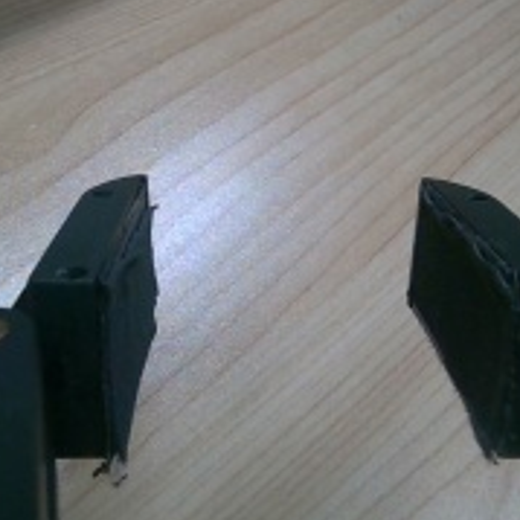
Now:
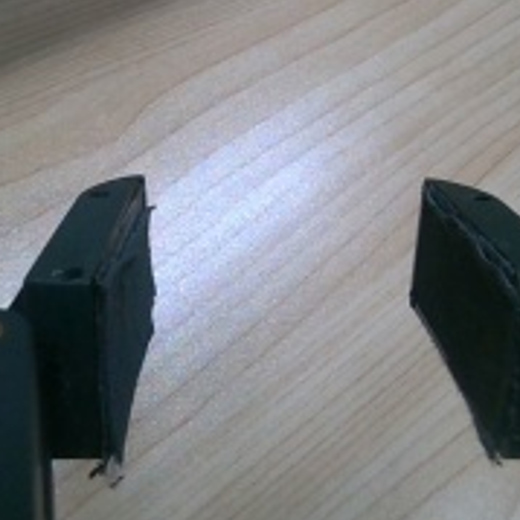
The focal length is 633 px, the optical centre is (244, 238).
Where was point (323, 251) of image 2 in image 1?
[277, 266]
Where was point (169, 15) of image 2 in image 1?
[109, 11]
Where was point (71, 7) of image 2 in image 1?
out of view
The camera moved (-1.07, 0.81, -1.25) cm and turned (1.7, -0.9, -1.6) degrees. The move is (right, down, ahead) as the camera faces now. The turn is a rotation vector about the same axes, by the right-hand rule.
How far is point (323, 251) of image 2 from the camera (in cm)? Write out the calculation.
Match in image 1: (277, 266)
Lens distortion: small
Corrected for the turn = (277, 266) rotated by (-1.7, 0.9, 1.6) degrees = (286, 286)
Shift in x = 286 − 323 = -37 px
Pixels from centre = 286 − 244 = 42 px
Depth = (focal length × move right − pixels from centre × move ahead) / shift = (633 × (-1.07) − 42 × (-1.25)) / (-37) = (-677.31 − (-52.5)) / (-37) = -624.81 / (-37) = 16.9 cm
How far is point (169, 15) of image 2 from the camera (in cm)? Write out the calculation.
Match in image 1: (109, 11)
Lens distortion: small
Corrected for the turn = (109, 11) rotated by (-1.7, 0.9, 1.6) degrees = (127, 29)
Shift in x = 127 − 169 = -42 px
Pixels from centre = 127 − 244 = -117 px
Depth = (focal length × move right − pixels from centre × move ahead) / shift = (633 × (-1.07) − (-117) × (-1.25)) / (-42) = (-677.31 − 146.25) / (-42) = -823.56 / (-42) = 19.6 cm
